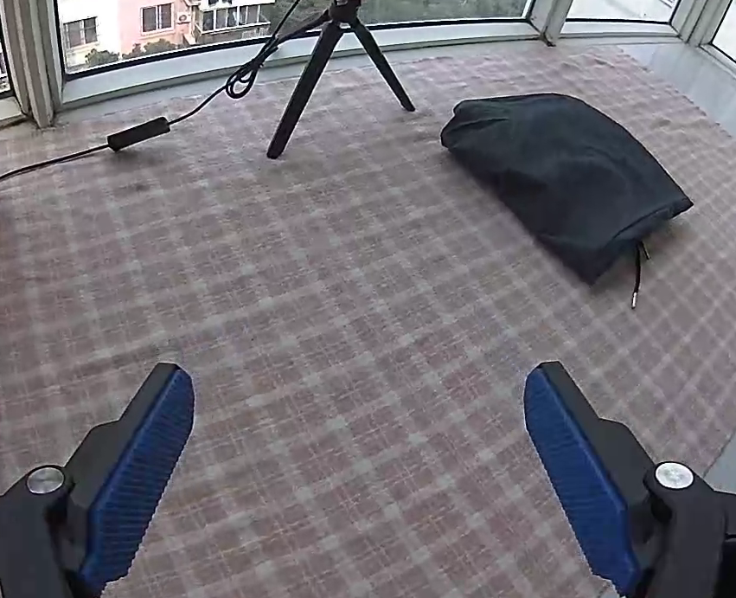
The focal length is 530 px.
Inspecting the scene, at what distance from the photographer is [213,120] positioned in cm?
55.1

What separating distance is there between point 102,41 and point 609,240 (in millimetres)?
633

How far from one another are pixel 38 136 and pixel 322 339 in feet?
1.279

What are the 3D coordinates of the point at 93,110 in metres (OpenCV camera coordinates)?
(-0.317, -0.207, 0.525)

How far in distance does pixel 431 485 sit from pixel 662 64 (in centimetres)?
110.1

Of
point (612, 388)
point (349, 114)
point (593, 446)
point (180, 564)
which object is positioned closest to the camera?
point (593, 446)

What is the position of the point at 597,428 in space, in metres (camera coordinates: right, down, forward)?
(0.043, 0.026, 0.092)

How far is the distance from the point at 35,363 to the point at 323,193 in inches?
12.18

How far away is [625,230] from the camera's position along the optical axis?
0.510 meters

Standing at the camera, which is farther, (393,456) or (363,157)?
(363,157)

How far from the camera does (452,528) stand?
0.344 m

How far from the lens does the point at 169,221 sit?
45.5 centimetres

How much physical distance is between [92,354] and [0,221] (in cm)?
18.1

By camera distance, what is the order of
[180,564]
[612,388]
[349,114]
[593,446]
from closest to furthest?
[593,446], [180,564], [612,388], [349,114]

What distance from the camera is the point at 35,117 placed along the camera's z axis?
1.607ft

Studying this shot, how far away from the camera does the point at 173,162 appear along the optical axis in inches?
19.68

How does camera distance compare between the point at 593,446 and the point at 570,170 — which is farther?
the point at 570,170

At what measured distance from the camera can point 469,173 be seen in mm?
577

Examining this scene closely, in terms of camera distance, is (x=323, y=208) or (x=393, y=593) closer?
(x=393, y=593)

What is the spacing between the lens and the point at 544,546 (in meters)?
0.342

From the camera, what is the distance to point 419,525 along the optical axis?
0.341 meters

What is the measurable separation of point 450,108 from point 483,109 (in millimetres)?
74

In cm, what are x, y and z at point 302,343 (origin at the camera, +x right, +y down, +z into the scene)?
(-5.1, 3.5, 41.1)
